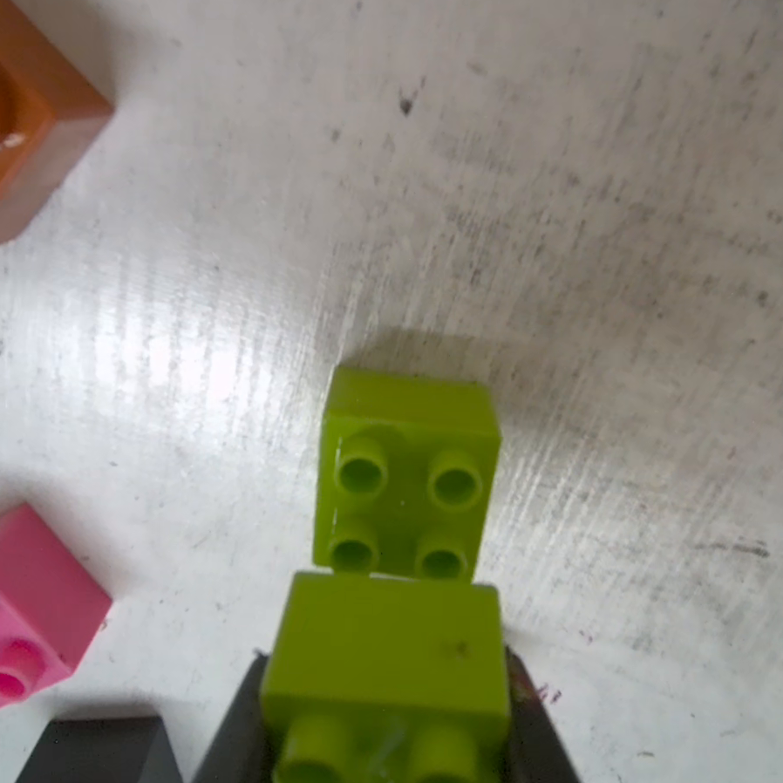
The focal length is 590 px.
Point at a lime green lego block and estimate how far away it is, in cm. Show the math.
Location: (386, 703)
Opposite edges: (262, 707), (505, 739)
Size in pixels = sqrt((505 - 262)**2 + (739 - 707)**2) = 245 px
Actual size ~ 3.2 cm
Depth = focal length * actual size / size in pixels = 590 * 3.2 / 245 = 7.7 cm
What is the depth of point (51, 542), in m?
0.13
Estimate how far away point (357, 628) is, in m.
0.09
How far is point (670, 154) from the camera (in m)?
0.10
